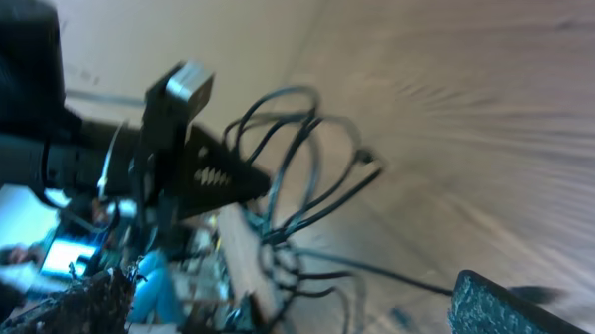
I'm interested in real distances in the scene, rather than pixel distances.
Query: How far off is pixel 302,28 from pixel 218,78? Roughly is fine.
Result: Roughly 0.28 m.
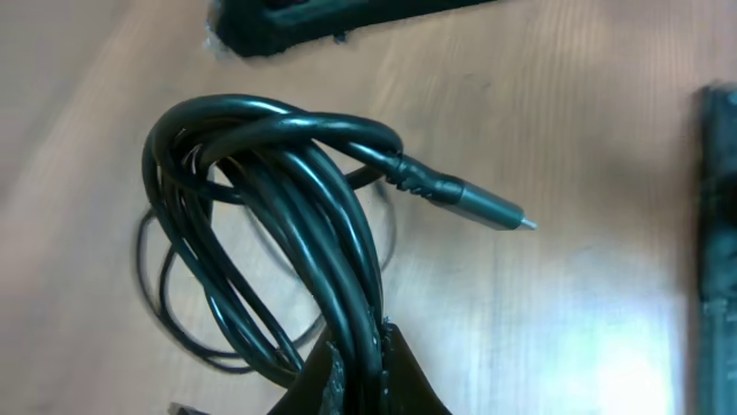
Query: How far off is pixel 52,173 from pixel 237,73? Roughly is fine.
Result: Roughly 0.25 m.
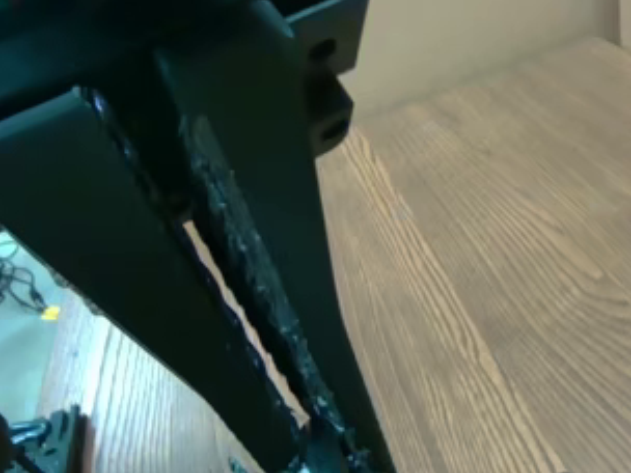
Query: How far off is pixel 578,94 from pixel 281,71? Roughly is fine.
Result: Roughly 0.84 m.
